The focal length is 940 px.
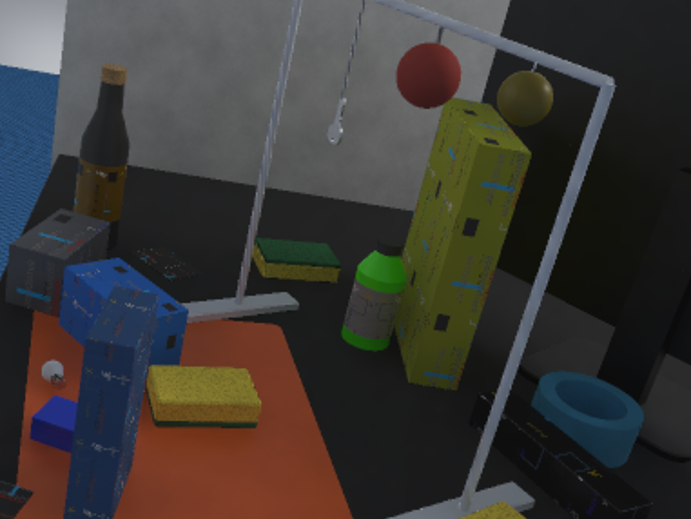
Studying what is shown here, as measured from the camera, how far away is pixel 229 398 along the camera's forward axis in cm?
88.6

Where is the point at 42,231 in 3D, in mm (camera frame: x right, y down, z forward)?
(-339, -31, 1031)

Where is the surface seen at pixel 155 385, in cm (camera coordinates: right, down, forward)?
(-18.0, 11.9, 87.8)

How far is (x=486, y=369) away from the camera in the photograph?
113.1 cm

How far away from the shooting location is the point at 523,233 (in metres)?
1.20

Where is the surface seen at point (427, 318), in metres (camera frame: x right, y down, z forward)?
(0.087, 0.064, 1.027)

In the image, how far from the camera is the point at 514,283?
55.16 inches

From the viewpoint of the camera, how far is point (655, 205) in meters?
1.08

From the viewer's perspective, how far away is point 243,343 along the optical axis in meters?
1.05

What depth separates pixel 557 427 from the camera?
3.154 ft

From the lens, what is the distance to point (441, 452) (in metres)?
0.94

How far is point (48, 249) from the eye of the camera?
0.99 metres

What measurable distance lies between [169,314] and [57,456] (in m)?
0.19
